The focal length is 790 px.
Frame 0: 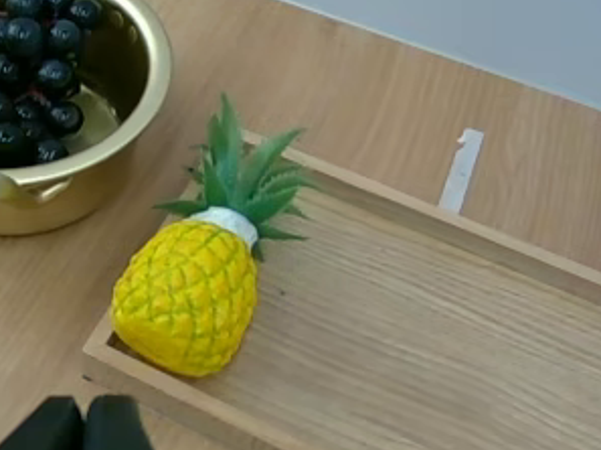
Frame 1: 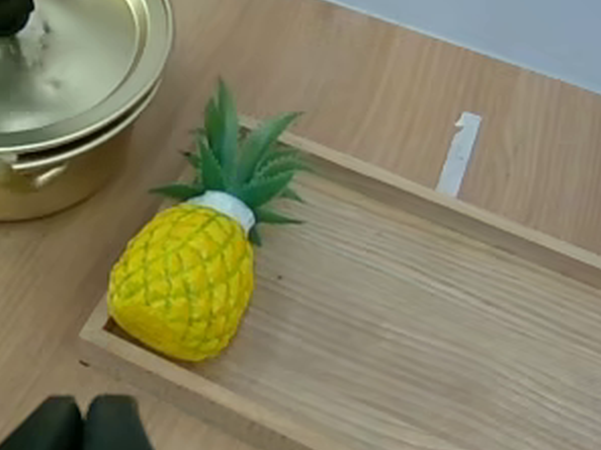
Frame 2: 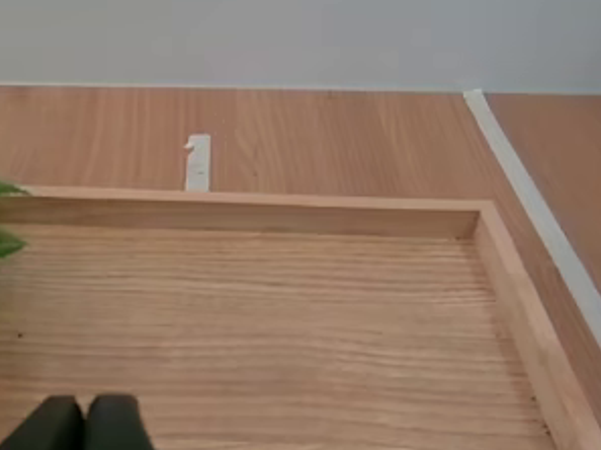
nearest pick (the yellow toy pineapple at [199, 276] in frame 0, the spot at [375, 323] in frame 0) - the yellow toy pineapple at [199, 276] in frame 0
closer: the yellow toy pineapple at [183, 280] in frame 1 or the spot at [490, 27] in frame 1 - the yellow toy pineapple at [183, 280] in frame 1
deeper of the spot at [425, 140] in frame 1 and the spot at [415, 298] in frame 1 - the spot at [425, 140] in frame 1
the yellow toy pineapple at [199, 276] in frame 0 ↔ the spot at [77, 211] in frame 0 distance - 10.2 cm
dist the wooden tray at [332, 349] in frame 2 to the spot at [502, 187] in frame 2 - 16.1 cm
